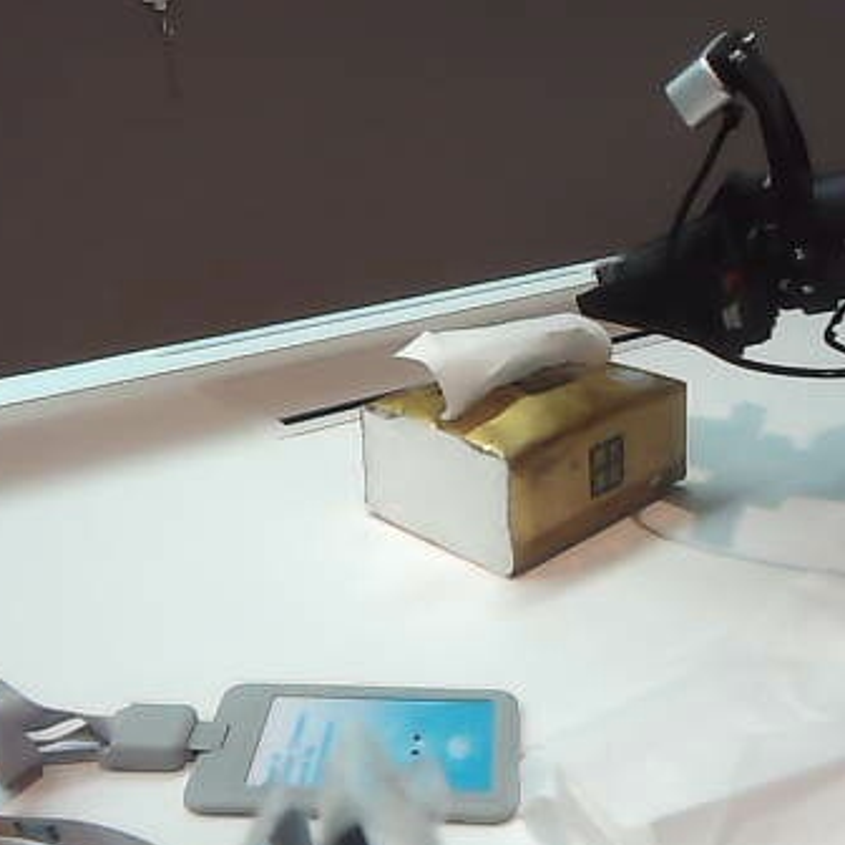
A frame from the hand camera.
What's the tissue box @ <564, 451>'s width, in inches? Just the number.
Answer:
3.4
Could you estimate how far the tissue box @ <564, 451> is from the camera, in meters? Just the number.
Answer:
0.514
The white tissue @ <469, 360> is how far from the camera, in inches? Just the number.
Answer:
20.3
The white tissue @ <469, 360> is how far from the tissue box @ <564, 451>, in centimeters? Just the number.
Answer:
5.9
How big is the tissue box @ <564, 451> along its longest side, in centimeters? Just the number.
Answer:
16.8
